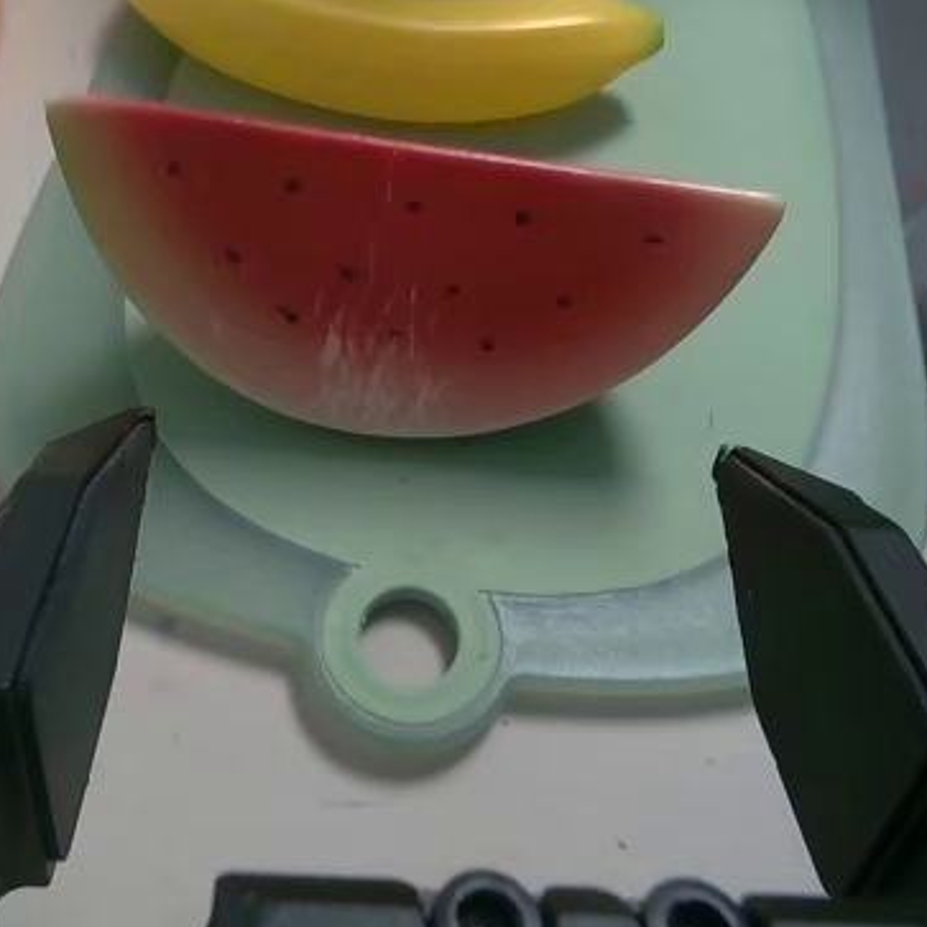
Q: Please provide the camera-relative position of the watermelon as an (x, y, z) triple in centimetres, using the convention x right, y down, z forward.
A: 0.3, -2.2, 17.5
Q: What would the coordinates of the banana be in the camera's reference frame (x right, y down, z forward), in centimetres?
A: -0.6, -9.4, 25.3
